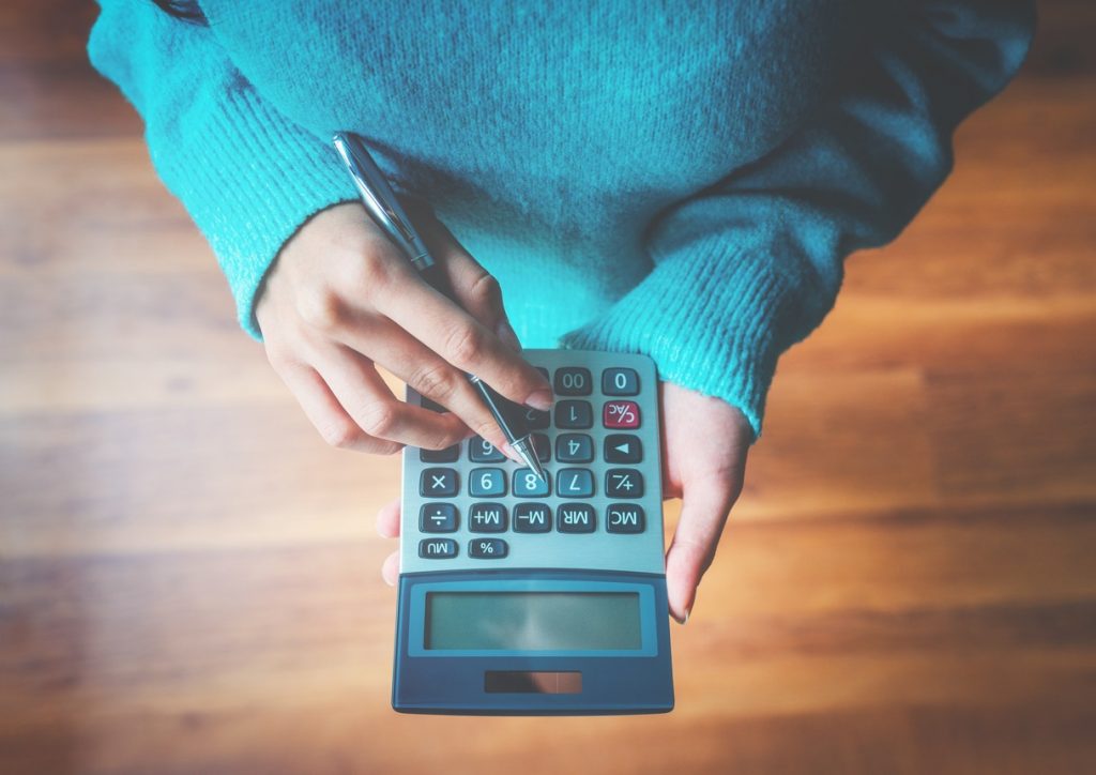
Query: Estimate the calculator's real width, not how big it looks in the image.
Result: 0.107 m
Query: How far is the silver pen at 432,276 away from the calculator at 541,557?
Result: 0.116 m
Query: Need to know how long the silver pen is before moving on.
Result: 0.140 m
